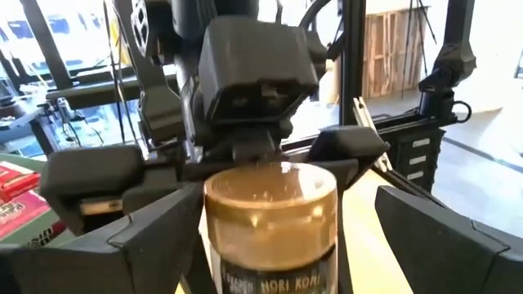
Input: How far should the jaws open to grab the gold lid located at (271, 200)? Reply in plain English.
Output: Best guess: 2 inches.
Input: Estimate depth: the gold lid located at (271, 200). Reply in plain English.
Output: The camera is 4 inches from the gold lid located at (271, 200).
